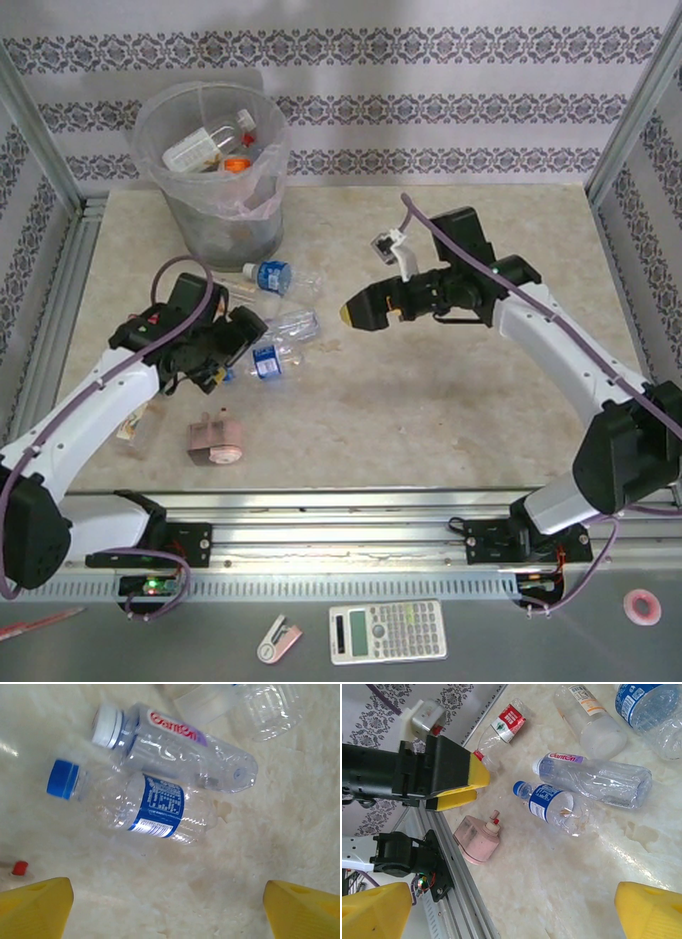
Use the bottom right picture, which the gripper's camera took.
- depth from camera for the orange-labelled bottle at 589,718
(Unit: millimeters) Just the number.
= 305
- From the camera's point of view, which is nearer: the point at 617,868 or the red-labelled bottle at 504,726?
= point at 617,868
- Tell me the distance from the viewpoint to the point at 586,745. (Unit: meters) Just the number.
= 0.309
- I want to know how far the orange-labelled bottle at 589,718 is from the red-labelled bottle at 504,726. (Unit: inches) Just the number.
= 8.3
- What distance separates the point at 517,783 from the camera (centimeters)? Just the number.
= 39.1
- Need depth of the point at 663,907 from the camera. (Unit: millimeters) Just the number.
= 67
